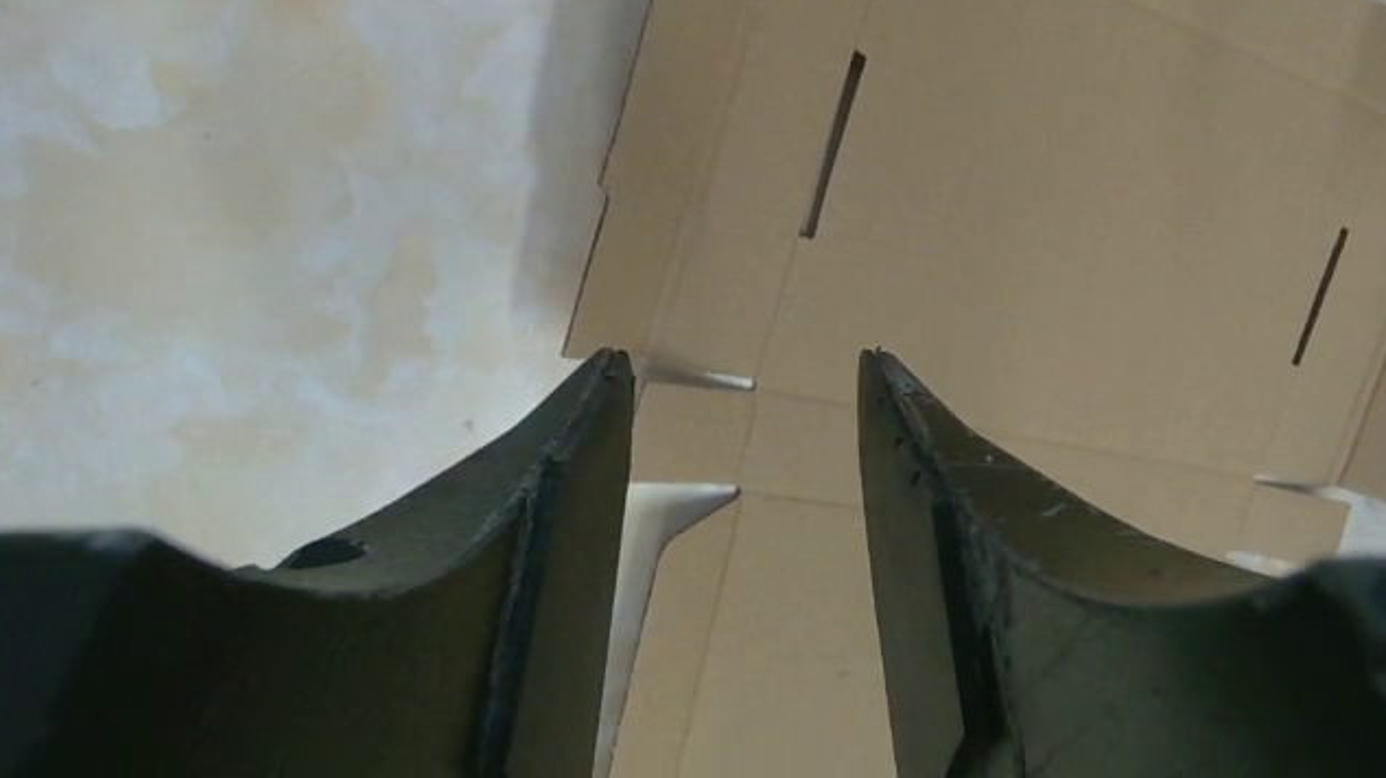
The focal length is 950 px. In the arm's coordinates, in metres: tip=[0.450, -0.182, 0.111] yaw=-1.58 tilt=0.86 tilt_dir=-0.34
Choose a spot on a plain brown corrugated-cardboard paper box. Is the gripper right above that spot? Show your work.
Plain brown corrugated-cardboard paper box: pixel (1019, 145)
Spot straight below the gripper: (622, 310)
Error right in the picture ≈ 0.121 m
Error up in the picture ≈ 0.042 m
Picture right, in the arm's axes = (cos(yaw), sin(yaw)) = (cos(-1.58), sin(-1.58)) = (-0.009, -1.000)
Picture up, in the arm's axes = (-sin(yaw), cos(yaw)) = (1.000, -0.009)
Move = error right · picture right + error up · picture up = 0.121 · (-0.009, -1.000) + 0.042 · (1.000, -0.009) = (0.041, -0.121) m
Target = tip + move = (0.450, -0.182) + (0.041, -0.121) = (0.491, -0.303) m
Distance to move = √(0.041² + (-0.121)²) = 0.128 m
Lined up (within 0.02 m)? 0.128 ≥ 0.02, so no
